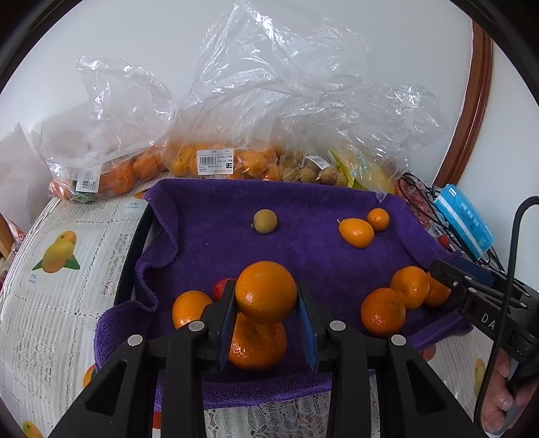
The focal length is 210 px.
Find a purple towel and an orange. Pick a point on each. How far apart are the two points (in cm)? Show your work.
Purple towel: at (206, 241), depth: about 19.8 cm
Orange: at (266, 294), depth: about 9.4 cm
Offset in the image plane: about 6.2 cm
Depth offset = 19.8 - 9.4 = 10.4 cm
Straight-line distance = sqrt(offset in the image plane^2 + depth offset^2) = sqrt(6.2^2 + 10.4^2) = 12.1 cm
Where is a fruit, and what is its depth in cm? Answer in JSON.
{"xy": [410, 282], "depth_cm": 15.2}
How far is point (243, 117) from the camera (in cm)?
22.2
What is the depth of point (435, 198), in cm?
33.4
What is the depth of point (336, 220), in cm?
25.4
